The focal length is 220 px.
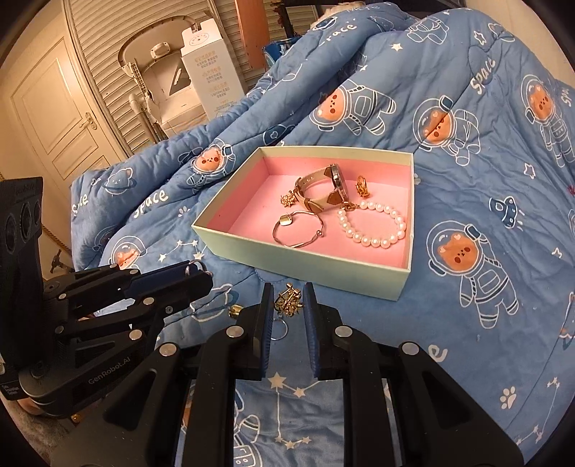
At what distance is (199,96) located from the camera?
0.46 m

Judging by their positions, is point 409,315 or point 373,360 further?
point 409,315

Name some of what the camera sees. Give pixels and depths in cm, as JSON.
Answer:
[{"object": "gold charm", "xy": [288, 301], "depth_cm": 12.8}]

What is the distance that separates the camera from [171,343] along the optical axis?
0.07 metres

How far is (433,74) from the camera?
0.17 meters

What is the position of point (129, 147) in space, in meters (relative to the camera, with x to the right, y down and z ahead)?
(-1.038, -0.558, 1.103)

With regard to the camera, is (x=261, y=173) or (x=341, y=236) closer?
(x=341, y=236)

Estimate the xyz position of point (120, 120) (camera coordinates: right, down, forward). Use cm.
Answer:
(-103.9, -69.9, 95.7)

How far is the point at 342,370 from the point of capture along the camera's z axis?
2.58 inches

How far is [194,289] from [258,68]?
724 millimetres

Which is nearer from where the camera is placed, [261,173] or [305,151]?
[305,151]

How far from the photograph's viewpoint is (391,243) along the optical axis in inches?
7.67

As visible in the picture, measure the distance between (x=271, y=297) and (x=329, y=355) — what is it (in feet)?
0.15

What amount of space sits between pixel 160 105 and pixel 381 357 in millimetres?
1393

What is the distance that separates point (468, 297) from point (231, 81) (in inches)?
24.07

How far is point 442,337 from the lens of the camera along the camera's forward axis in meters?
0.12

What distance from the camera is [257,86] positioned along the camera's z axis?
0.36 meters

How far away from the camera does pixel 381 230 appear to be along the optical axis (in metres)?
0.21
